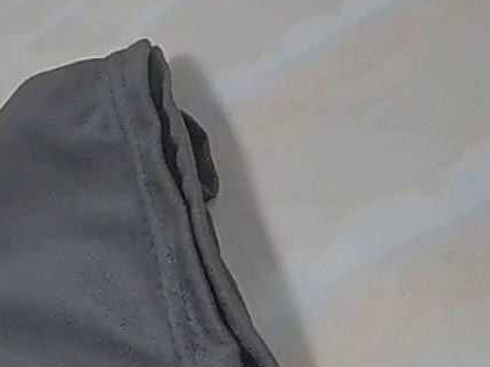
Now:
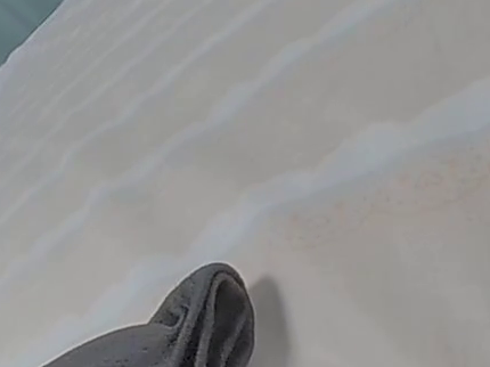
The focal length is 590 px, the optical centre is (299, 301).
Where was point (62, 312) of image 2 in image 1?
hidden
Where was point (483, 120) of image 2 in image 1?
out of view
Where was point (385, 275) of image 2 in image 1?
out of view
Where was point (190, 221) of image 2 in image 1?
[118, 18]
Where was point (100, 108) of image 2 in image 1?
out of view
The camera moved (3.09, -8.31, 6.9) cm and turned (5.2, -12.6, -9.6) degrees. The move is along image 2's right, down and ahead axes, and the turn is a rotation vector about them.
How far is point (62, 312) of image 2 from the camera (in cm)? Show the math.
Match in image 1: hidden, so can't triangulate
Estimated depth ≈ 22.8 cm
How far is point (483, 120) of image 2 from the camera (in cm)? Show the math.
Match in image 1: out of view, so can't triangulate
Estimated depth ≈ 12.7 cm
